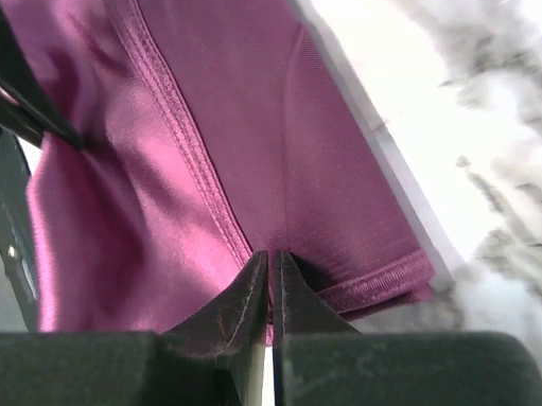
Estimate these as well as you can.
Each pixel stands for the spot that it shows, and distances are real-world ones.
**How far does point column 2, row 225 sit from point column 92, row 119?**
approximately 9.5 inches

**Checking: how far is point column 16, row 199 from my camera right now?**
approximately 13.7 inches

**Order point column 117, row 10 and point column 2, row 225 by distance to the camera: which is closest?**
point column 117, row 10

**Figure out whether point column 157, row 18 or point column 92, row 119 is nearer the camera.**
point column 157, row 18

